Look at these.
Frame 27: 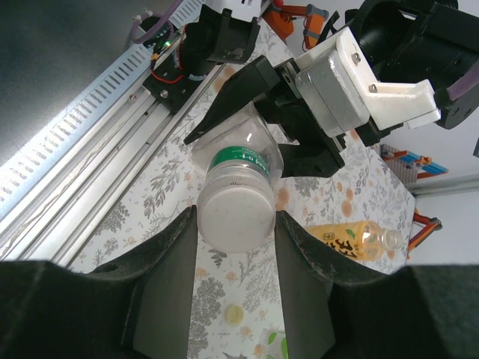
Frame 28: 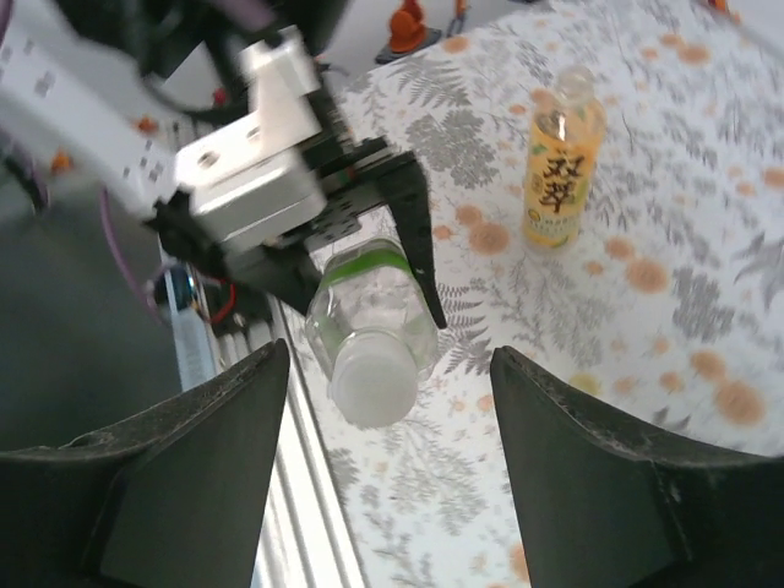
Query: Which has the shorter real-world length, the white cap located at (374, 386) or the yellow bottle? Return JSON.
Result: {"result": "white cap"}
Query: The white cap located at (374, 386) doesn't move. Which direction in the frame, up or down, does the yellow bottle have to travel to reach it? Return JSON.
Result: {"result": "down"}
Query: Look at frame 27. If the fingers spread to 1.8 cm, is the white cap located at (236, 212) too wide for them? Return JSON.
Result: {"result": true}
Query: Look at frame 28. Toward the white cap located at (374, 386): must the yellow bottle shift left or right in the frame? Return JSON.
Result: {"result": "left"}
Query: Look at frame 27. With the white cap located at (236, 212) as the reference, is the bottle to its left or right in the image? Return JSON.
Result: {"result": "right"}
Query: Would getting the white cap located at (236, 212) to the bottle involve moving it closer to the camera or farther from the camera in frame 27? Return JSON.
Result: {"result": "farther"}
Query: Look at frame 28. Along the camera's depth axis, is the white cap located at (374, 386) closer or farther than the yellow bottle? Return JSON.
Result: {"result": "closer"}
